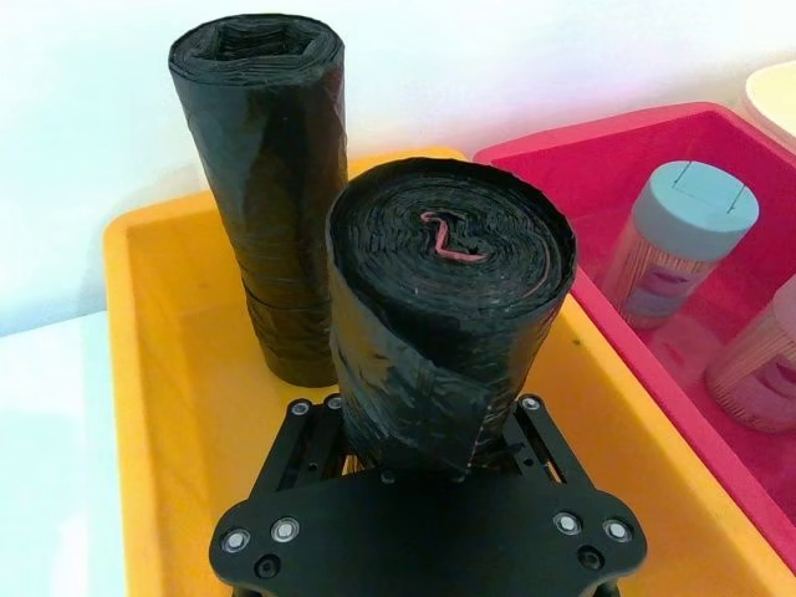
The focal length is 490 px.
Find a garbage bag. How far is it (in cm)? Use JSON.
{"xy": [452, 255], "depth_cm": 9.4}
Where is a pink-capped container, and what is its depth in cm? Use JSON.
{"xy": [750, 378], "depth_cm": 22.7}
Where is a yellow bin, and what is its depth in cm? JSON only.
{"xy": [200, 401], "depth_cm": 24.0}
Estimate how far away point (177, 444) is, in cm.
19.3
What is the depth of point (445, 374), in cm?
9.0
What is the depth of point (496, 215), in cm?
10.2
